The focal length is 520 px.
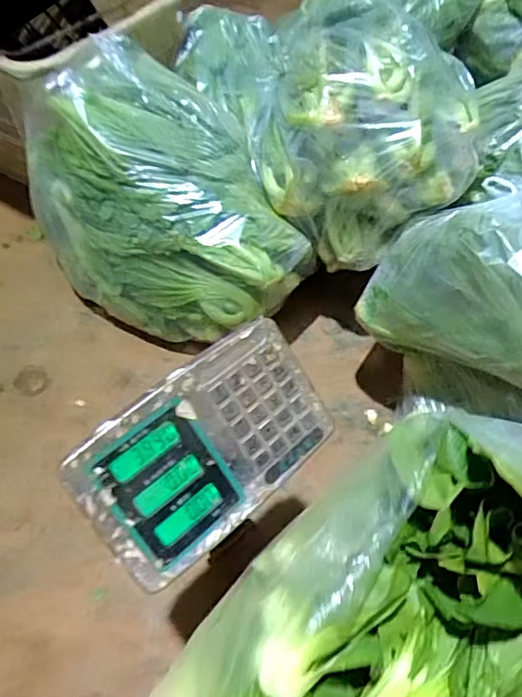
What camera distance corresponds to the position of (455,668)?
1.481 feet

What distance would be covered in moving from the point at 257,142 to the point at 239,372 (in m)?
0.60

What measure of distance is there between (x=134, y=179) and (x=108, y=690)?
743 mm

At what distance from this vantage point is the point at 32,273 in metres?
1.08

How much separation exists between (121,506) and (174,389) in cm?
10.7

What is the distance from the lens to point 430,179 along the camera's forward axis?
31.20 inches

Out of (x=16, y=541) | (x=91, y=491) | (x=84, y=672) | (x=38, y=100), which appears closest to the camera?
(x=91, y=491)

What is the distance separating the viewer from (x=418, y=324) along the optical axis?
28.36 inches

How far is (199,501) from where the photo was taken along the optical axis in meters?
0.47

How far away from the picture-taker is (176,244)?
2.826 ft

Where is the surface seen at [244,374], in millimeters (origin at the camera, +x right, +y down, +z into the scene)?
(-16, 24, 495)

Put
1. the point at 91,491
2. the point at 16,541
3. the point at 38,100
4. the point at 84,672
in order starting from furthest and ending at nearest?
1. the point at 38,100
2. the point at 16,541
3. the point at 84,672
4. the point at 91,491

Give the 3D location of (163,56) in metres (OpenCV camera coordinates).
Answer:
(-0.213, -0.637, 1.133)

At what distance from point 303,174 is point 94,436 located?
1.830ft

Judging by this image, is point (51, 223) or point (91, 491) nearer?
point (91, 491)

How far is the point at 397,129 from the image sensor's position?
75.8 centimetres

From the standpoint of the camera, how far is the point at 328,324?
102.7 cm

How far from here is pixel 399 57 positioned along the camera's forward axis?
0.79m

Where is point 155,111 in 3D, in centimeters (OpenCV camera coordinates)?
(-17.9, -40.2, 88.1)

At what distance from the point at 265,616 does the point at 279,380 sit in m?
0.21

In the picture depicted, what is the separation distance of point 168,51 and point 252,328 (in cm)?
90.6

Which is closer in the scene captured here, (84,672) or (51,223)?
(84,672)

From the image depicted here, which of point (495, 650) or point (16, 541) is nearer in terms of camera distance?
point (495, 650)
